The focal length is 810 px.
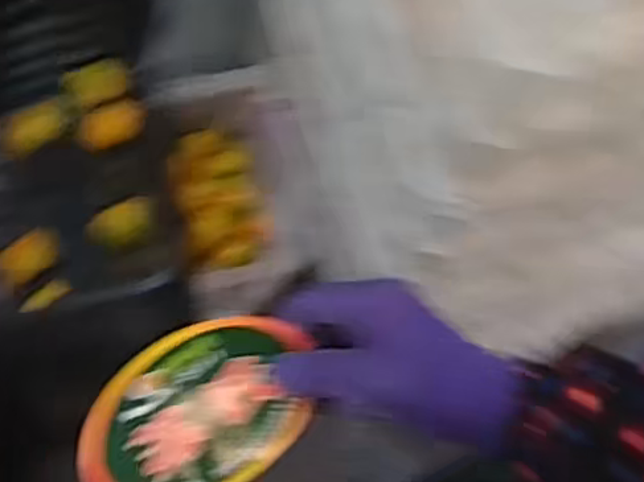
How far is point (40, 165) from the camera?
1.175 meters

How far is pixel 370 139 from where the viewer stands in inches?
29.28

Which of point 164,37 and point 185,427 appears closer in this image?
point 185,427

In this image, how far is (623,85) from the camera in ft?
1.731

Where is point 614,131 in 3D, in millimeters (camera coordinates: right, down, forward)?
(207, -78, 595)

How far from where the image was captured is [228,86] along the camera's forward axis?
128.2 centimetres

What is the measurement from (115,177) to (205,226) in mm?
205

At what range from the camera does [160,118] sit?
1.222 meters

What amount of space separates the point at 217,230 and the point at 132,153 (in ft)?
0.685

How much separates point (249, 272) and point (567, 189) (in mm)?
648

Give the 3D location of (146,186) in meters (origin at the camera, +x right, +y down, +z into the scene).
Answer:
(-0.269, -0.083, 1.231)

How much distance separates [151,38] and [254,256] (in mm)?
731

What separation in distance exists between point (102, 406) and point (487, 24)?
0.313 meters

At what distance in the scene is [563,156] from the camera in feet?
2.037

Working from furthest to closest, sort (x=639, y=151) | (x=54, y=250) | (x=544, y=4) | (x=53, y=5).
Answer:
(x=53, y=5) > (x=54, y=250) > (x=639, y=151) > (x=544, y=4)

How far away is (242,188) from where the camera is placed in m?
1.400

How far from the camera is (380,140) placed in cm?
71.9

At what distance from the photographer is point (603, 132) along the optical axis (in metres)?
0.592

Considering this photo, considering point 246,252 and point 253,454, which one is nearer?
point 253,454

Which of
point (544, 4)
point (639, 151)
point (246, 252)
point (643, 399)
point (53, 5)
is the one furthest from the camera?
point (53, 5)

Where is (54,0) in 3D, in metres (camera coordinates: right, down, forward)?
(-0.556, -0.500, 1.674)

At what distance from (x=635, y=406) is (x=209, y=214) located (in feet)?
3.386

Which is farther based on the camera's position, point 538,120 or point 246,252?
point 246,252
